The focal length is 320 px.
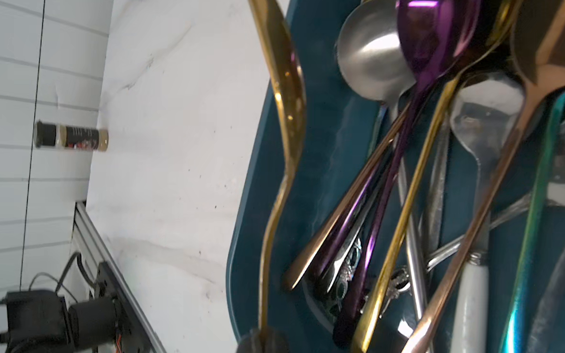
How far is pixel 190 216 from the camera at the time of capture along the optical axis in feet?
1.174

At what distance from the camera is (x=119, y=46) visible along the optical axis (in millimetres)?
525

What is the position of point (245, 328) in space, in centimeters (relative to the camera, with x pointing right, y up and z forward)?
(-2.4, -8.7, 19.9)

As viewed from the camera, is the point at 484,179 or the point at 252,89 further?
the point at 252,89

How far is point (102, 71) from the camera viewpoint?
2.051 ft

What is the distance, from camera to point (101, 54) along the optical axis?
615 mm

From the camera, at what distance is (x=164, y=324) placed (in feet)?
1.294

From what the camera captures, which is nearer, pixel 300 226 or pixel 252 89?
pixel 300 226

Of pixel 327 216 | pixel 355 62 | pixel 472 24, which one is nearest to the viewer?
pixel 472 24

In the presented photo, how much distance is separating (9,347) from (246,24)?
433 mm

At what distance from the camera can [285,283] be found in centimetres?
22.5

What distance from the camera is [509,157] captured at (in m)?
0.146

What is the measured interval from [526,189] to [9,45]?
71.4cm

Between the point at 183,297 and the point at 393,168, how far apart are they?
0.937 ft

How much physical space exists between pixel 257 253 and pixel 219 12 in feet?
0.787

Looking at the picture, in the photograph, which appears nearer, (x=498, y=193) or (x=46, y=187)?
(x=498, y=193)

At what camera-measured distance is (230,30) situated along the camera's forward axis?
0.313 m

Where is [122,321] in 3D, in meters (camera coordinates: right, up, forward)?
(-0.235, -0.198, 0.462)

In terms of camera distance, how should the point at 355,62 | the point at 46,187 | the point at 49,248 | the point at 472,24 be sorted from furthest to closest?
the point at 49,248
the point at 46,187
the point at 355,62
the point at 472,24

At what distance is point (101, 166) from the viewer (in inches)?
22.63

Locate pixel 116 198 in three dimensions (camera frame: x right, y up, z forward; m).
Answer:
(-0.276, -0.033, 0.518)

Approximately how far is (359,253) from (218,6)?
0.267m

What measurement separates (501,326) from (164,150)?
1.200 feet
